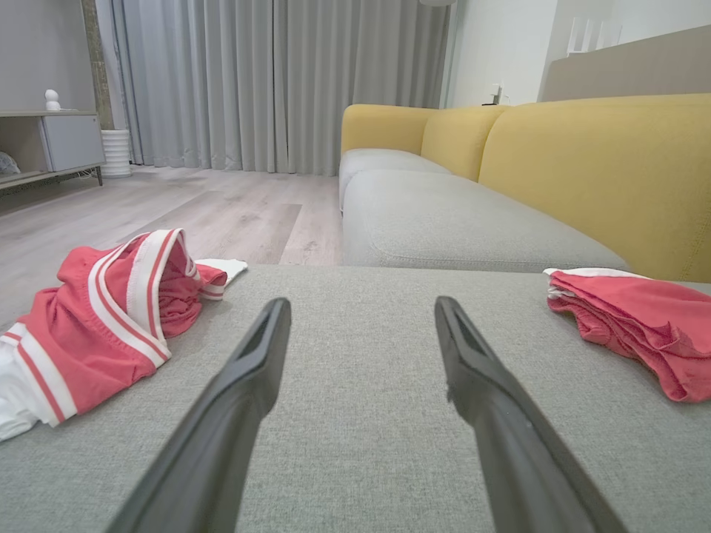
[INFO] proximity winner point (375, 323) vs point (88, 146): point (375, 323)
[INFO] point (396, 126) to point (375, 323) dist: 2.7 m
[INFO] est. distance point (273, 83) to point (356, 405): 3.8 m
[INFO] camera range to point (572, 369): 0.3 m
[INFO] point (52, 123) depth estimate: 2.1 m
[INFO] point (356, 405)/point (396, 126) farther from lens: point (396, 126)
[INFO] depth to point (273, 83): 3.5 m
